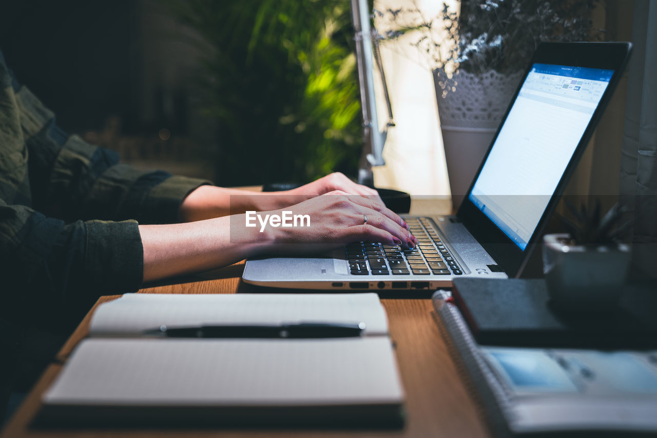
In the comparison between the white planter located at [470, 120] and the open notebook located at [230, 367], the closer to the camera is the open notebook.
At its longest, the black pen located at [264, 330] measures roughly 0.14 m.
The black pen located at [264, 330] appears at a camera distance of 0.45 m.
Measured end to end, the notebook page located at [227, 374] is approximately 0.20 m.
